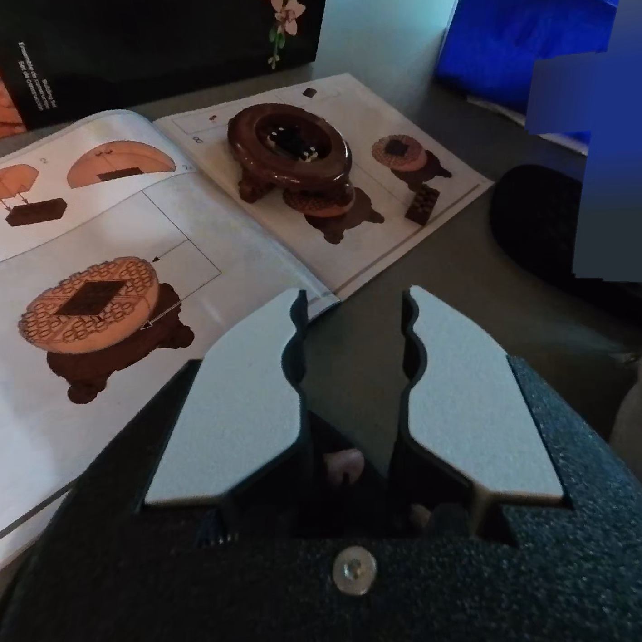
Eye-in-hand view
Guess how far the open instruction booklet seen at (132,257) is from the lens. 194 mm
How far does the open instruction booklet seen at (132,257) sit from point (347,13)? 407 mm
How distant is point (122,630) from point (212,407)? 40 mm
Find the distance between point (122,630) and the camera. 48 mm
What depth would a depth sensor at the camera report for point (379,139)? 299 mm
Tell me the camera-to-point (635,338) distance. 243 mm
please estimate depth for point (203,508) 65 mm
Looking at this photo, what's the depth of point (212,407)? 83 mm
